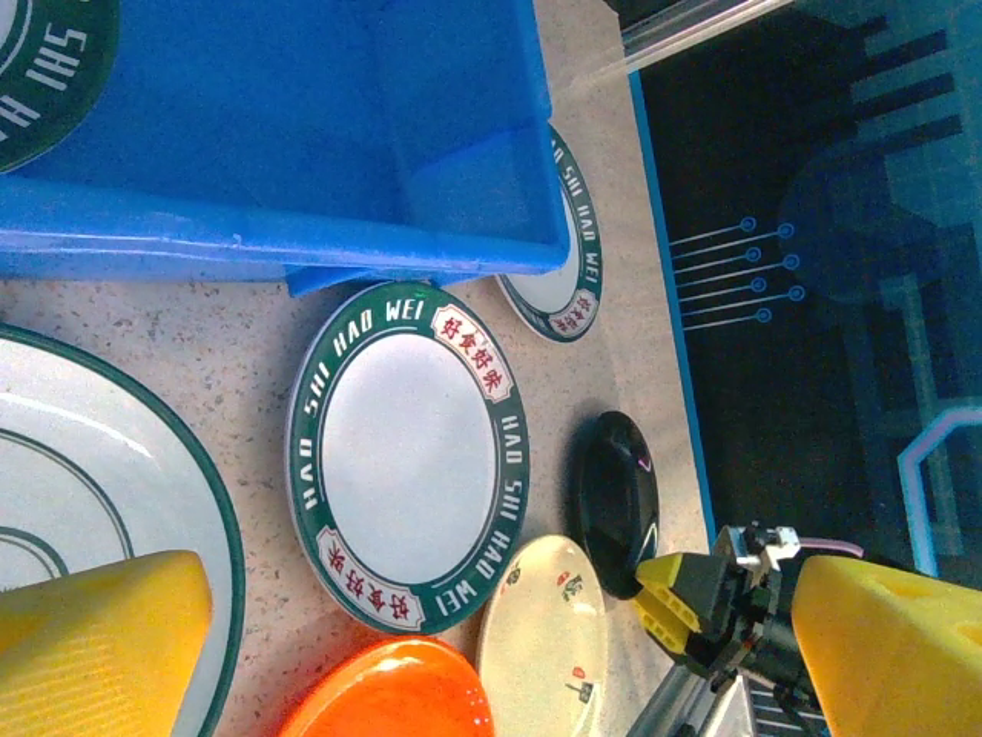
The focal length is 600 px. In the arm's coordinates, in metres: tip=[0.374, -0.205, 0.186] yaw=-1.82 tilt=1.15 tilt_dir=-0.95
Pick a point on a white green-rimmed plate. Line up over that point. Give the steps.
White green-rimmed plate: at (557, 303)
Going straight down, the gripper lands at: (67, 565)
Error right in the image ~ 0.303 m
Error up in the image ~ 0.196 m
Image right, in the arm's axes = (cos(yaw), sin(yaw)) = (cos(-1.82), sin(-1.82)) = (-0.247, -0.969)
Image up, in the arm's axes = (-sin(yaw), cos(yaw)) = (0.969, -0.247)
Move = error right * image right + error up * image up = 0.303 * (-0.247, -0.969) + 0.196 * (0.969, -0.247) = (0.115, -0.342) m
Target = tip + move = (0.374, -0.205) + (0.115, -0.342) = (0.489, -0.547) m
Distance to move = sqrt(0.115**2 + (-0.342)**2) = 0.361 m
Lined up to begin with (within 0.02 m)? 0.361 >= 0.02, so no
